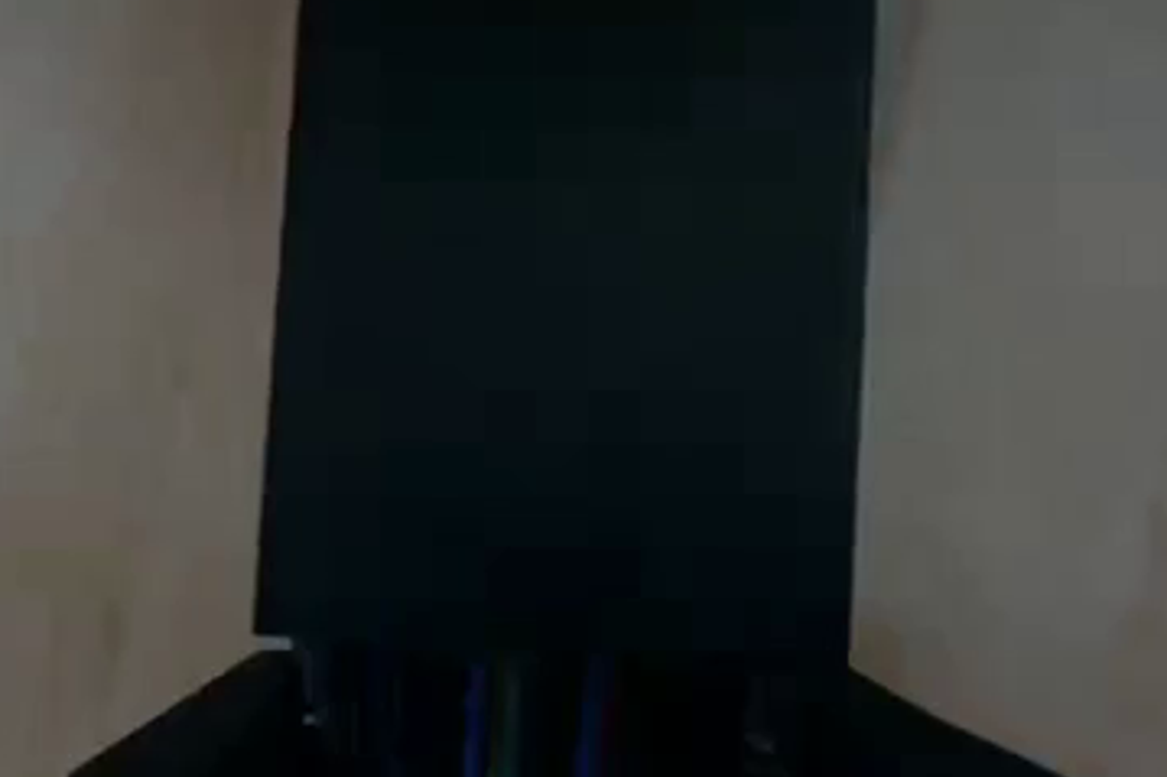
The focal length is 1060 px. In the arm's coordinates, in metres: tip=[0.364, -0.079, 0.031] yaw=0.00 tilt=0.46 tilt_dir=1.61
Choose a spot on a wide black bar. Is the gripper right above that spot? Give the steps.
Wide black bar: pixel (567, 440)
Going straight down, the gripper lands at: (538, 700)
Gap right in the picture ≈ 0.002 m
Gap up in the picture ≈ 0.024 m
Picture right, in the arm's axes = (cos(yaw), sin(yaw)) = (cos(0.00), sin(0.00)) = (1.000, 0.000)
Picture up, in the arm's axes = (-sin(yaw), cos(yaw)) = (0.000, 1.000)
Move = gap right × picture right + gap up × picture up = 0.002 × (1.000, 0.000) + 0.024 × (0.000, 1.000) = (0.002, 0.024) m
Goal = tip + move = (0.364, -0.079) + (0.002, 0.024) = (0.366, -0.055) m
Distance to move = √(0.002² + 0.024²) = 0.024 m
Lined up (within 0.02 m)? 0.024 ≥ 0.02, so no
